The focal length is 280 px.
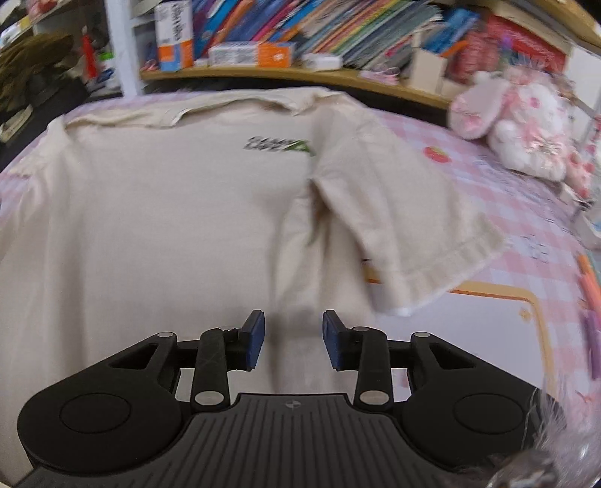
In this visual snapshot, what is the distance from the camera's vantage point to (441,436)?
40mm

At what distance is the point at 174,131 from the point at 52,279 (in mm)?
246

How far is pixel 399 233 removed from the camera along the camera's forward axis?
229 mm

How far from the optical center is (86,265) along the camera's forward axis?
19.3 centimetres

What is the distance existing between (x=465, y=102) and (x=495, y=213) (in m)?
0.212

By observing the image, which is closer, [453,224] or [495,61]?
[453,224]

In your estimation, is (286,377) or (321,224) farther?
(321,224)

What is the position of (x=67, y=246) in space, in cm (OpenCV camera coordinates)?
(-21.3, -0.4, 20.5)

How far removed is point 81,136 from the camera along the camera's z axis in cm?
35.0

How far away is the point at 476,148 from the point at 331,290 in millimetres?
366

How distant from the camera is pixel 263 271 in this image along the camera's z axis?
197 millimetres

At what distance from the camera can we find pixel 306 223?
0.220 metres

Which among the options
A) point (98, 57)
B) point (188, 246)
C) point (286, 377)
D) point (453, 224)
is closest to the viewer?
point (286, 377)

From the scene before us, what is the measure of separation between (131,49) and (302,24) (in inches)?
13.23

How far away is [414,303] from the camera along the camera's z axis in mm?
181

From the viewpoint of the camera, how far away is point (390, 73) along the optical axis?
409 millimetres

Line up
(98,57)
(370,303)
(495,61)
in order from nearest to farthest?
(370,303) → (495,61) → (98,57)

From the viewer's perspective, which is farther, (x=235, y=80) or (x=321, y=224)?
(x=235, y=80)

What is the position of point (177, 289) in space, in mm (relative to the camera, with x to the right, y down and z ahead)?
(-80, 28, 185)

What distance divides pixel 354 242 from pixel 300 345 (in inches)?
3.67

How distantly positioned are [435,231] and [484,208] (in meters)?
0.095

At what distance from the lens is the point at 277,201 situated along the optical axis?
0.244m

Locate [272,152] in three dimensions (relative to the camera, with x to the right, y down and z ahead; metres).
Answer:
(-0.020, -0.106, 0.292)
